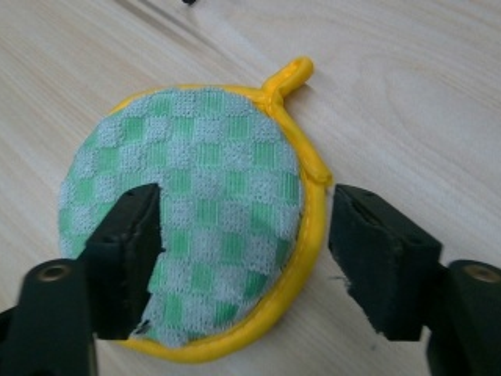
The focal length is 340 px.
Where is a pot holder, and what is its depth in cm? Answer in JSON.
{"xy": [209, 140], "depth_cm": 13.7}
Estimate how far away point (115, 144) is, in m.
0.145
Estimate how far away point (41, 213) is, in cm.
18.1
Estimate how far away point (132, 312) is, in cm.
7.4
